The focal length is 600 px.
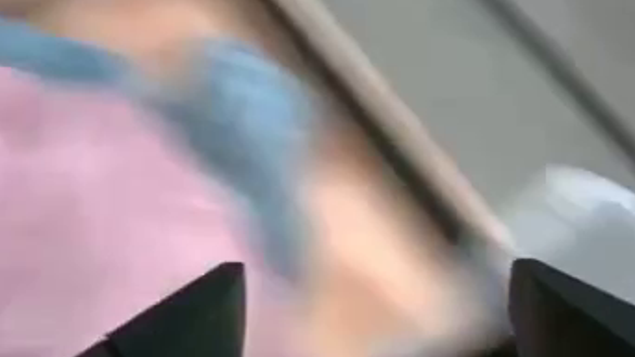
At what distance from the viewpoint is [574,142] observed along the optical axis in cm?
158.3

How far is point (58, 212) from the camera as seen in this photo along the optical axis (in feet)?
0.90

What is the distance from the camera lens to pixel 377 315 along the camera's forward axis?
37.5 cm

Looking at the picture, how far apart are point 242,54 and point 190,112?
0.05m

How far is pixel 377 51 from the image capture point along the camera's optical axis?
156.9cm

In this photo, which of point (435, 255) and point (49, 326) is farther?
point (435, 255)

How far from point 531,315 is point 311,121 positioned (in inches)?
13.19

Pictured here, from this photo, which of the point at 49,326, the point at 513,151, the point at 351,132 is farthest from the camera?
the point at 513,151

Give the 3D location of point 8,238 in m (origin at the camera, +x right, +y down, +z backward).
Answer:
(-0.131, 0.026, -0.259)

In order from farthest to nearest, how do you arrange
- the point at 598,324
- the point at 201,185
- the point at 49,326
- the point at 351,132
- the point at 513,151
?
the point at 513,151 > the point at 351,132 > the point at 201,185 > the point at 49,326 > the point at 598,324

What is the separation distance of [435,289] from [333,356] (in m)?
0.08

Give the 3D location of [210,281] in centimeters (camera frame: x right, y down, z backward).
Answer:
(-1.7, 1.6, -9.6)

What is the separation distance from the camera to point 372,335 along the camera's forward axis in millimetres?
368

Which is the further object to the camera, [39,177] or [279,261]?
[279,261]

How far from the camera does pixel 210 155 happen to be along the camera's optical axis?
367 millimetres

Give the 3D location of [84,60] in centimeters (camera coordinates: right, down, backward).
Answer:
(-14.8, -7.5, -39.1)

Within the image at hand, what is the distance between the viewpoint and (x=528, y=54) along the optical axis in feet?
5.51

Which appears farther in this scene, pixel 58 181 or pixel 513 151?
pixel 513 151

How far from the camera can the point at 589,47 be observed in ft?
5.72

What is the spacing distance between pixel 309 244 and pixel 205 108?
0.349ft

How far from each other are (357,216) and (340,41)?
132 millimetres

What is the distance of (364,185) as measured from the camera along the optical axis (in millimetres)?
411

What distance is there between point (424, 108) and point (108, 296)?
4.346ft
